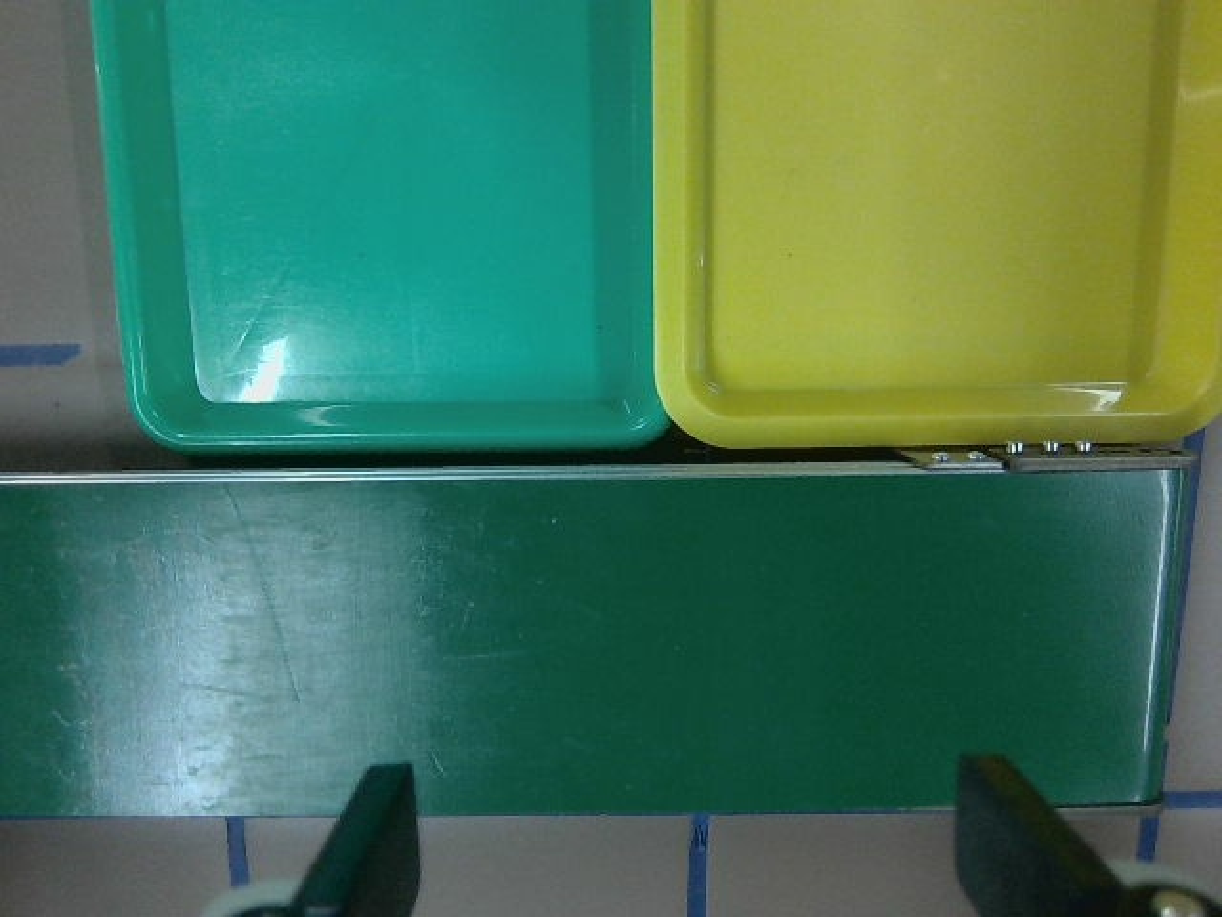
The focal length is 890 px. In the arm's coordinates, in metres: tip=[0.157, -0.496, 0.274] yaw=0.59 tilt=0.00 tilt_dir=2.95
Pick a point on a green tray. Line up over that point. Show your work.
Green tray: pixel (379, 201)
Going straight down, the gripper lands at: (646, 543)
Gap right in the picture ≈ -0.119 m
Gap up in the picture ≈ 0.152 m
Picture right, in the arm's axes = (cos(yaw), sin(yaw)) = (cos(0.59), sin(0.59)) = (0.831, 0.556)
Picture up, in the arm's axes = (-sin(yaw), cos(yaw)) = (-0.556, 0.831)
Move = gap right × picture right + gap up × picture up = -0.119 × (0.831, 0.556) + 0.152 × (-0.556, 0.831) = (-0.183, 0.060) m
Target = tip + move = (0.157, -0.496) + (-0.183, 0.060) = (-0.026, -0.436) m
Distance to move = √((-0.183)² + 0.060²) = 0.193 m
Lined up before moving (within 0.02 m)? 0.193 ≥ 0.02, so no
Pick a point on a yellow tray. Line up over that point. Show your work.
Yellow tray: pixel (940, 218)
Going straight down, the gripper lands at: (646, 543)
Gap right in the picture ≈ 0.141 m
Gap up in the picture ≈ 0.137 m
Picture right, in the arm's axes = (cos(yaw), sin(yaw)) = (cos(0.59), sin(0.59)) = (0.831, 0.556)
Picture up, in the arm's axes = (-sin(yaw), cos(yaw)) = (-0.556, 0.831)
Move = gap right × picture right + gap up × picture up = 0.141 × (0.831, 0.556) + 0.137 × (-0.556, 0.831) = (0.041, 0.192) m
Target = tip + move = (0.157, -0.496) + (0.041, 0.192) = (0.198, -0.304) m
Distance to move = √(0.041² + 0.192²) = 0.196 m
Lined up before moving (within 0.02 m)? 0.196 ≥ 0.02, so no
